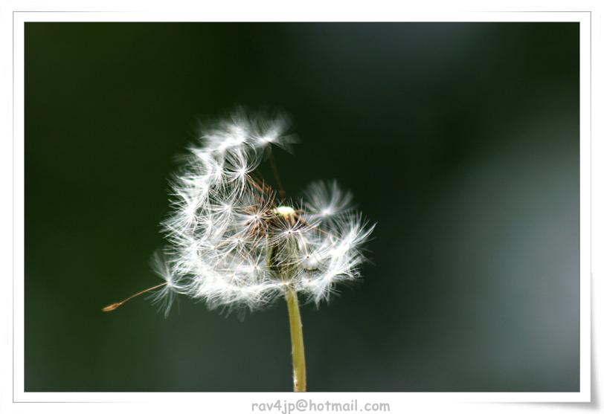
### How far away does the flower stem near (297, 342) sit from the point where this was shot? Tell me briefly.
From the viewpoint of this photo, the flower stem near (297, 342) is 15.6 cm away.

